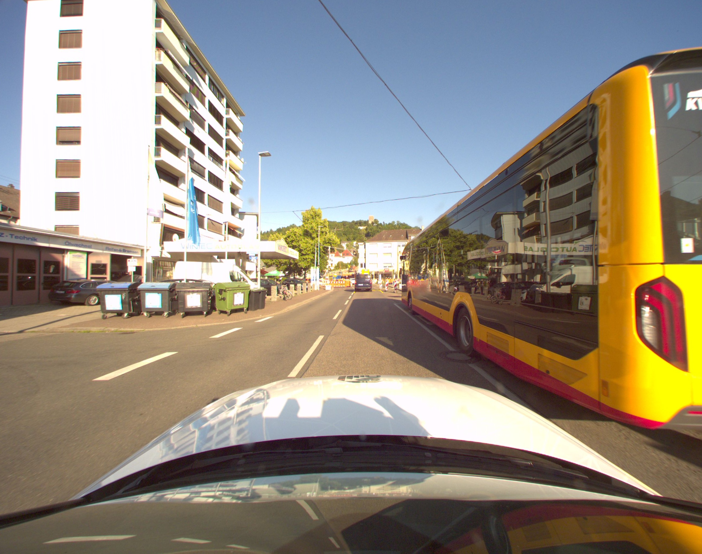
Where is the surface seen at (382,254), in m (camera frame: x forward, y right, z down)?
(78.79, 8.02, -6.27)

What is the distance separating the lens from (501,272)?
22.7 ft

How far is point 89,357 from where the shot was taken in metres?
5.15

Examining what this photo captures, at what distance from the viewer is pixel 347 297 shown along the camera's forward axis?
70.2ft

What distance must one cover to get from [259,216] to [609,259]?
14.5m

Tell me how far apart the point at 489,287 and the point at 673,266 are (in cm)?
209

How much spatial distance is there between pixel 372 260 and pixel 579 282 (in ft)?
254

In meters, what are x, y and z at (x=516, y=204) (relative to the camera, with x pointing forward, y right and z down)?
(3.37, 2.06, -0.90)

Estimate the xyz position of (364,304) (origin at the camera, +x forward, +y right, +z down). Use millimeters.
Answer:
(15507, 508, 1685)

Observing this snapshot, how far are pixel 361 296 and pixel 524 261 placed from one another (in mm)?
18511

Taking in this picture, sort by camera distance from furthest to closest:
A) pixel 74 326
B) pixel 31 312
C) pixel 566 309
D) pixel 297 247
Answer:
pixel 297 247 → pixel 31 312 → pixel 74 326 → pixel 566 309

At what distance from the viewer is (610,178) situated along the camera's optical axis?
6.93 feet

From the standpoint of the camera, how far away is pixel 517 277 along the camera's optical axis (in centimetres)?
343

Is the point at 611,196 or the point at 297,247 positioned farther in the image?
the point at 297,247

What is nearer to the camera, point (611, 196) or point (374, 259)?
point (611, 196)

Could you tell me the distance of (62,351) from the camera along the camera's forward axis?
583cm

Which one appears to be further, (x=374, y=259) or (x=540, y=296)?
(x=374, y=259)

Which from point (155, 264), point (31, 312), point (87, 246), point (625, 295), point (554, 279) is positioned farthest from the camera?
point (155, 264)

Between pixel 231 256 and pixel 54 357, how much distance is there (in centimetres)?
2448

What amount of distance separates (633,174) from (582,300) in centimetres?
103

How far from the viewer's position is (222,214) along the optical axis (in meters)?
12.4

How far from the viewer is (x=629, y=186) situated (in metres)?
2.03

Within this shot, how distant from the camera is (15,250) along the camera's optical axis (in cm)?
1349
